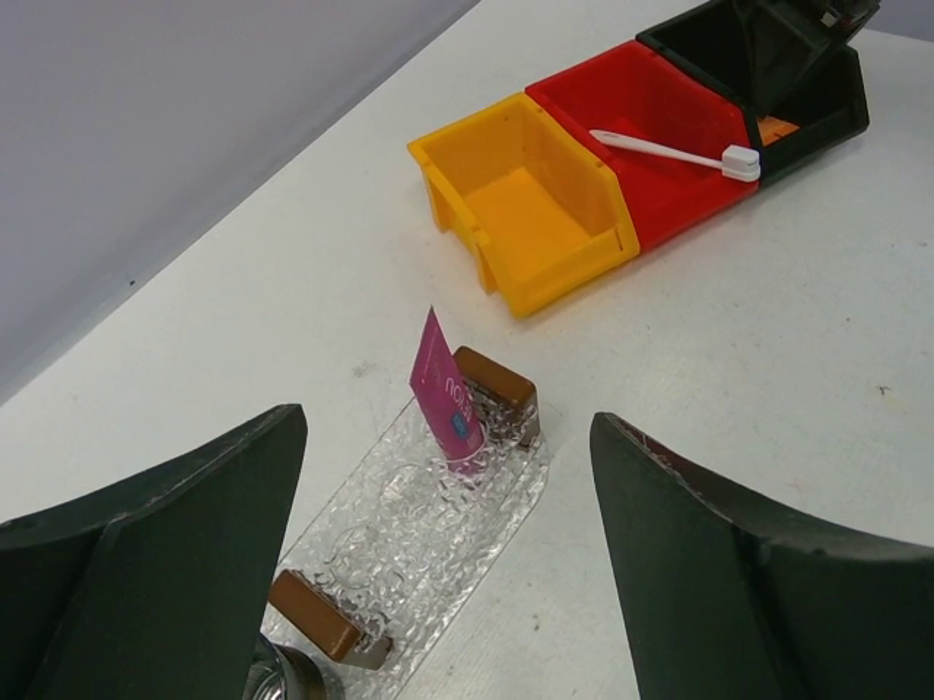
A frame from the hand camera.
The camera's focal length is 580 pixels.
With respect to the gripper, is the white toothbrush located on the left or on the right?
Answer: right
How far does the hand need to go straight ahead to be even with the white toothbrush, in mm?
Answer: around 322 millimeters
